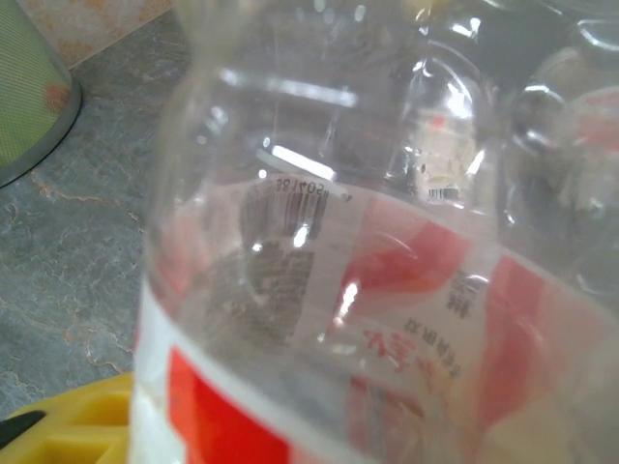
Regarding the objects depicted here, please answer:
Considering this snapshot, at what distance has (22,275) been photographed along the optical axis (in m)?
0.329

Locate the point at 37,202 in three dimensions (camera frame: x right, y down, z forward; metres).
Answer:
(-0.275, -0.026, 0.373)

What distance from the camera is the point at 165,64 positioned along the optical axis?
45.7cm

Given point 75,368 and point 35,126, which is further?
point 35,126

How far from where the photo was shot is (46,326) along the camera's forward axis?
0.298 m

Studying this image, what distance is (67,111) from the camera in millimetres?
419

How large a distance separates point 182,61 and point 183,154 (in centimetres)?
16.7

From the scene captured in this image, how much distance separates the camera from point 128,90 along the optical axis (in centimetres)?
44.3

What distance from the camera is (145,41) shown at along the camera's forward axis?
1.617 feet

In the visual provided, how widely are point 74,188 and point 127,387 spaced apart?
37.0cm

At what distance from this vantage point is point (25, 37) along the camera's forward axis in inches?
14.79

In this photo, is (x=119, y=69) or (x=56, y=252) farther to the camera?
(x=119, y=69)

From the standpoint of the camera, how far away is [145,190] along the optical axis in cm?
35.5

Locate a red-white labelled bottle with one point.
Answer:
(368, 319)

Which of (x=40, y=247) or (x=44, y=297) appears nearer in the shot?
(x=44, y=297)

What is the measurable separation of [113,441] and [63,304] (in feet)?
1.002

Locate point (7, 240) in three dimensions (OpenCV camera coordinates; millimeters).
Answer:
(-289, 11, 354)

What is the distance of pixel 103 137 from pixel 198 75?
124mm
